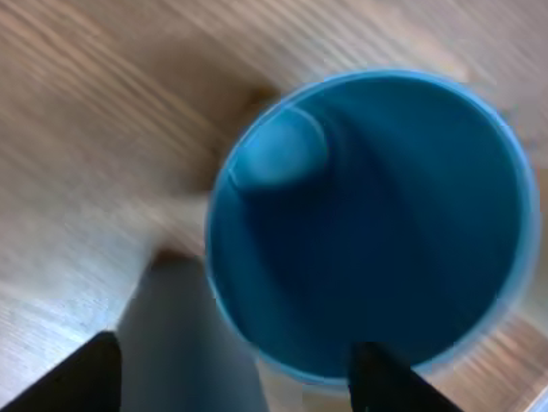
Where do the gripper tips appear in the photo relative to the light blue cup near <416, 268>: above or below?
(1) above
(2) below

(2) below

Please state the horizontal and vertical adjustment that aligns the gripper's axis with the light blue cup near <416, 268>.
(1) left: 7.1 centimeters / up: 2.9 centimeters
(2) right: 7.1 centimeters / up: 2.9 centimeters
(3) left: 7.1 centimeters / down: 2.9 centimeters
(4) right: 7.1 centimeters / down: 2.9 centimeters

(4) right: 7.1 centimeters / down: 2.9 centimeters

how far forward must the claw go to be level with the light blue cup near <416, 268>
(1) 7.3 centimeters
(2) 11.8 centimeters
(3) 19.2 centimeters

(1) 7.3 centimeters

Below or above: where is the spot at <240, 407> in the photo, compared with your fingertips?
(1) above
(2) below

(2) below

